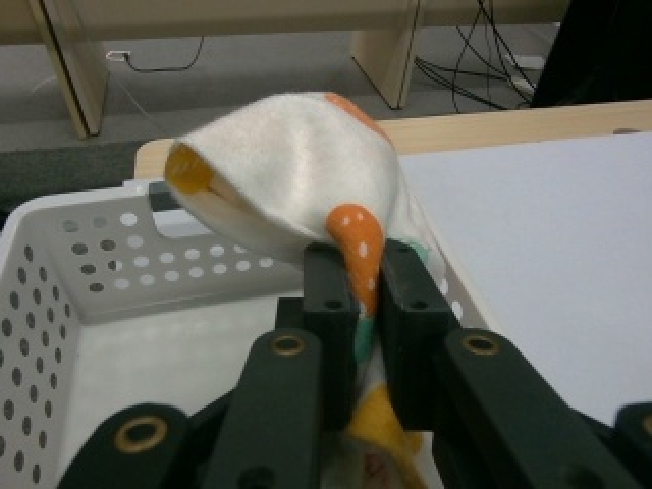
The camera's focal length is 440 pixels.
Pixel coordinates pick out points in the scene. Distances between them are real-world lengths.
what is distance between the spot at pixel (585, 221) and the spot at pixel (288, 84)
178.3 cm.
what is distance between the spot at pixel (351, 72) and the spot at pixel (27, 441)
212.3 cm.
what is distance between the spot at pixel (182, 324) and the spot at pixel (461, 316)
16.5 cm.
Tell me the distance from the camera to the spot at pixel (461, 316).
20.3 cm.
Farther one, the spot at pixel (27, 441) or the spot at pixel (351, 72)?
The spot at pixel (351, 72).
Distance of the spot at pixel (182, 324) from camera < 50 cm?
Yep.
